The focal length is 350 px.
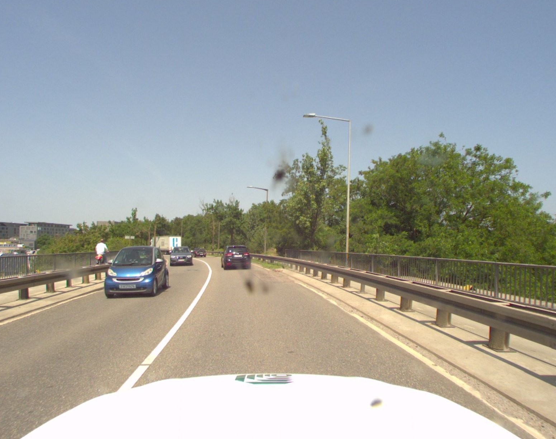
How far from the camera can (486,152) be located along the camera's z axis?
22.0 metres

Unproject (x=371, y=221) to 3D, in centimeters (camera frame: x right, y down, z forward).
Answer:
(534, 15, 2036)

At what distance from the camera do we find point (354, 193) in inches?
1306

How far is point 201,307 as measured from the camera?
831 centimetres

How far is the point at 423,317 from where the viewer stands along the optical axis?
21.4 feet

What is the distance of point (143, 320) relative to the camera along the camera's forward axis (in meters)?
6.87

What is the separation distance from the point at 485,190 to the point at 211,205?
34568 mm

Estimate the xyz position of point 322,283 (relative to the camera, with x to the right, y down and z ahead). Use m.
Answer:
(1.56, 2.28, 12.47)

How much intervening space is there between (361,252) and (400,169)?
228 inches

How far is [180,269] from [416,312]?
17962 millimetres

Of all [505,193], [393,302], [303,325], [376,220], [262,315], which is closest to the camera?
[303,325]

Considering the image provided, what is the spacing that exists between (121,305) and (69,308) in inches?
50.5

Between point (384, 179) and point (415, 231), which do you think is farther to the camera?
point (415, 231)

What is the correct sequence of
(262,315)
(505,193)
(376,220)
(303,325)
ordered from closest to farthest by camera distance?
(303,325)
(262,315)
(376,220)
(505,193)

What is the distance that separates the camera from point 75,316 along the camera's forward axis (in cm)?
727

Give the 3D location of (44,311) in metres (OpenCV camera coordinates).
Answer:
(-5.49, 2.14, 7.76)

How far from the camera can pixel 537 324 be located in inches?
150

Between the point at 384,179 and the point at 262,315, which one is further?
the point at 384,179

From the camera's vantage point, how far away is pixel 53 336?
223 inches

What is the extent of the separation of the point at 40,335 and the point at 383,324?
605 centimetres

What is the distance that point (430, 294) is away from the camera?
5.97m

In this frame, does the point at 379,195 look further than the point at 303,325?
Yes

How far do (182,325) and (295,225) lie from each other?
22.9 m
